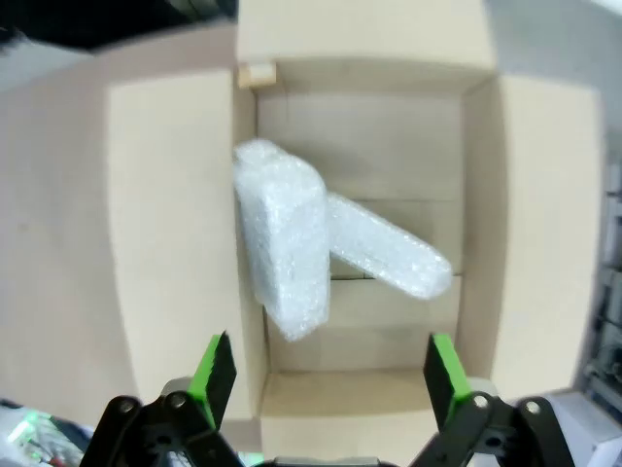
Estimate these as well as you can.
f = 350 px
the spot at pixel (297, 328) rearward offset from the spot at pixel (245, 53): 42 millimetres
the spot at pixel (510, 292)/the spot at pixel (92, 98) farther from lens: The spot at pixel (92, 98)
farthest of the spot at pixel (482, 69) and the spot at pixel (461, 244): The spot at pixel (461, 244)
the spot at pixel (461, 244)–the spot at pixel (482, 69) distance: 210 millimetres
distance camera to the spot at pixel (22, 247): 429 millimetres
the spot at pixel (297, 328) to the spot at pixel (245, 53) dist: 253 millimetres
